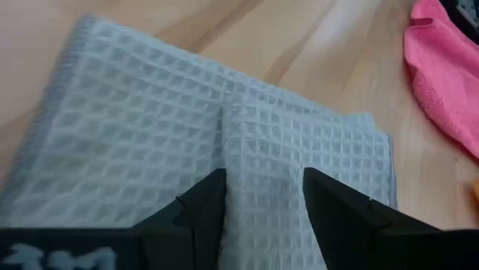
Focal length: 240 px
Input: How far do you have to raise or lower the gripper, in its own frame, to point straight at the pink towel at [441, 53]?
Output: up 4.6 cm
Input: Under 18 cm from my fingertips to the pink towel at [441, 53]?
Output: no
